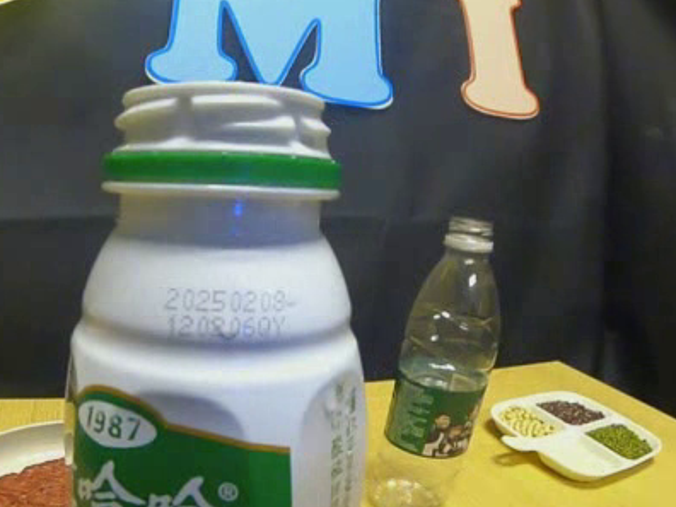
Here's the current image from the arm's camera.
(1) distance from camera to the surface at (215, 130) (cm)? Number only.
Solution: 7.9
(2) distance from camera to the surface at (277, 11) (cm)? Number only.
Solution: 66.0
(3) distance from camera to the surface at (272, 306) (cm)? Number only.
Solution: 7.9
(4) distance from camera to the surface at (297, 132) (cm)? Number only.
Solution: 8.5
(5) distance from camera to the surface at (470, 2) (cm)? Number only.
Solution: 84.0
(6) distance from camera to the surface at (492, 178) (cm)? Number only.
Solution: 88.4
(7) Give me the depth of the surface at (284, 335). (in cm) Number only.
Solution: 7.9
